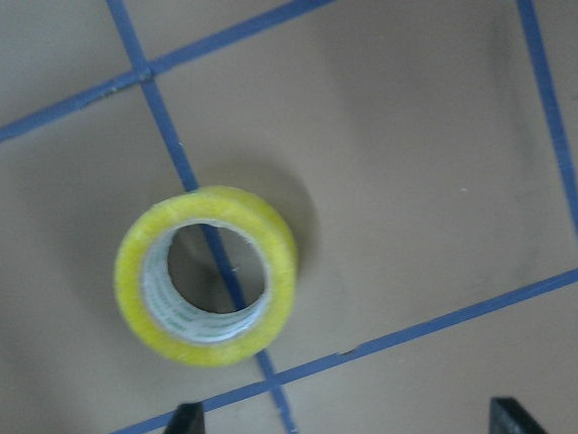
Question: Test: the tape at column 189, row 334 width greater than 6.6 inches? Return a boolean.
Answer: False

